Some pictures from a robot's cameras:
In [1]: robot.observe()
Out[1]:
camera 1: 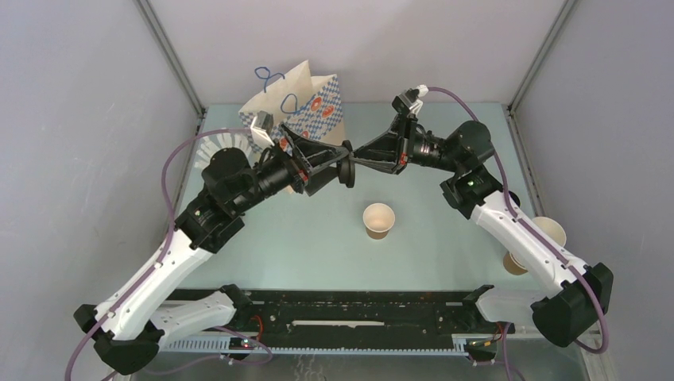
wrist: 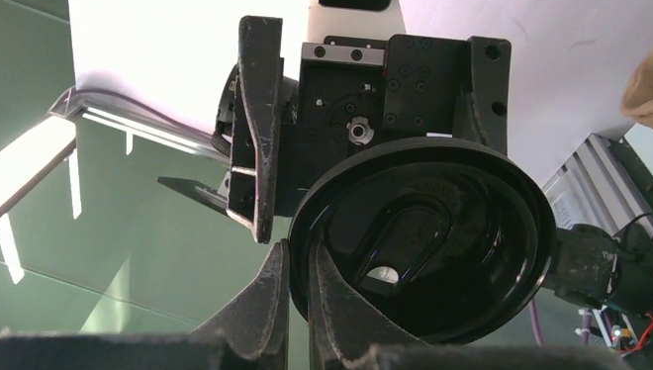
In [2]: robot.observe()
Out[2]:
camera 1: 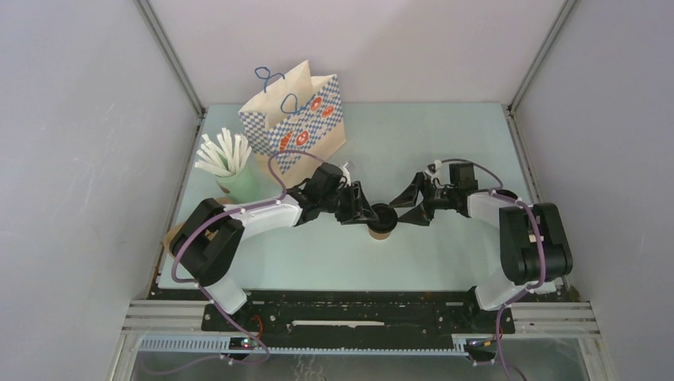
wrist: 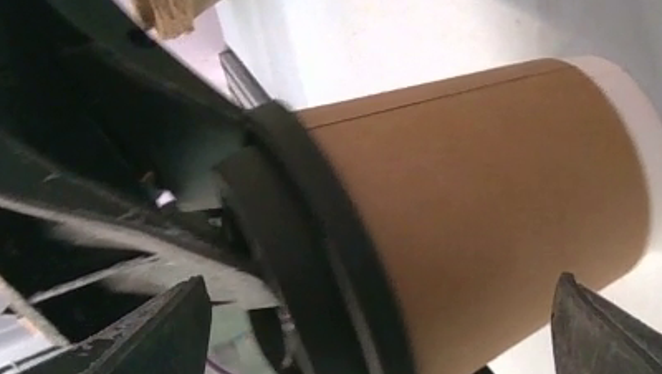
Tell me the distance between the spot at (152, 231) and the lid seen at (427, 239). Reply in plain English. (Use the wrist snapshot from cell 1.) They're about 103.9 cm apart.
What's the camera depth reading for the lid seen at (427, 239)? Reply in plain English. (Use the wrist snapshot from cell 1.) It's about 15.4 cm away.
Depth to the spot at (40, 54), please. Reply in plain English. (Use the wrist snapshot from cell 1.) Approximately 88.2 cm.
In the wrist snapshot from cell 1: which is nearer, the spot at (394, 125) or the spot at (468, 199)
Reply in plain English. The spot at (468, 199), I think.
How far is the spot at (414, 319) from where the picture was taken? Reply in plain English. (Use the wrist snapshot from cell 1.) Approximately 16.6 cm.
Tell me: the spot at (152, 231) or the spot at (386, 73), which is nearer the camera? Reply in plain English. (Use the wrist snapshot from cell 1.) That would be the spot at (386, 73).
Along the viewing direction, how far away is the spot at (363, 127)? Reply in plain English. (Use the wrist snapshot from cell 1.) 23.5 cm.
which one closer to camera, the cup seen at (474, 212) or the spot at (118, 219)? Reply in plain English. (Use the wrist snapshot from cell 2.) The closer one is the cup seen at (474, 212).
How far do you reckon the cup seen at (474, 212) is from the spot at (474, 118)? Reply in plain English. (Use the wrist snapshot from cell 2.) Somewhere around 2.5 cm.
